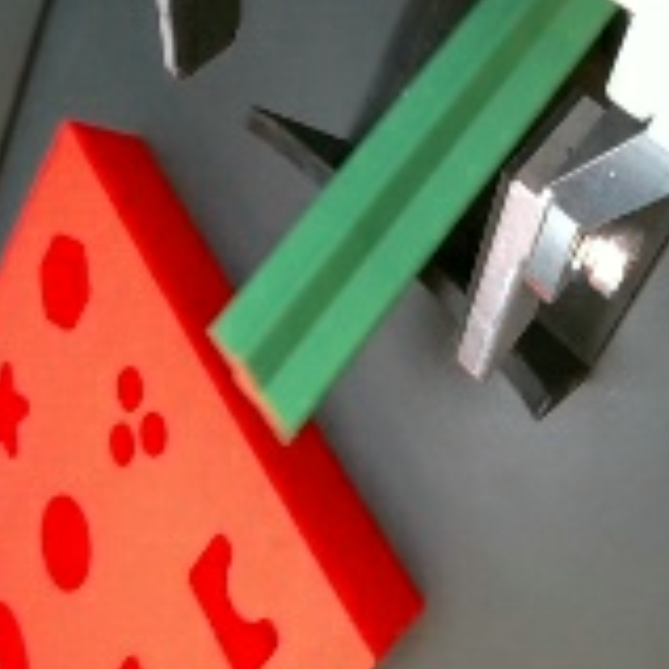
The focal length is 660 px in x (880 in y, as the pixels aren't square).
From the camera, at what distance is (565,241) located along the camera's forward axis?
105mm

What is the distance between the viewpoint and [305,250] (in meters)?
0.19

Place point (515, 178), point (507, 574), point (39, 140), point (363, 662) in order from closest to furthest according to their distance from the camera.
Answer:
point (515, 178) → point (363, 662) → point (507, 574) → point (39, 140)

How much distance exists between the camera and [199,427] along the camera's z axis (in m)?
0.27

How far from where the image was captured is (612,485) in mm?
244

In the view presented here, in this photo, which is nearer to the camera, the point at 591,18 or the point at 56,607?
the point at 591,18

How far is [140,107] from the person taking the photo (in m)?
0.35

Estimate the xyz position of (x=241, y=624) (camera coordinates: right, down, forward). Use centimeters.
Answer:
(-4.0, 9.3, 28.3)

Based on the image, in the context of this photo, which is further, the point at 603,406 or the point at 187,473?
the point at 187,473

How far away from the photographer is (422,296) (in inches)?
10.83

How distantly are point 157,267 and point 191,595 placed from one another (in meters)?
0.11

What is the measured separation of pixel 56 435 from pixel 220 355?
99mm

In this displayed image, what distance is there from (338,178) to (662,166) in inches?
4.66

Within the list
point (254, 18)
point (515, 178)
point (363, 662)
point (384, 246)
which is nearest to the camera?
point (515, 178)

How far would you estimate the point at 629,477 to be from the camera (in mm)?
241

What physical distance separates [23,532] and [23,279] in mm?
98

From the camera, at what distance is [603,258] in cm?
22.8

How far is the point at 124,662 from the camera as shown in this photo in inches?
11.74

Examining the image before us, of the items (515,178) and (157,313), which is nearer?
(515,178)

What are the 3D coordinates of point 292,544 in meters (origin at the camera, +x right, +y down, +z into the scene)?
(-0.016, 0.060, 0.251)

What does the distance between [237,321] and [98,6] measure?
0.799 ft

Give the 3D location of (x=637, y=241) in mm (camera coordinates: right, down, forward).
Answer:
(101, -23, 227)

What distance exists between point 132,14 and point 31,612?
9.55 inches
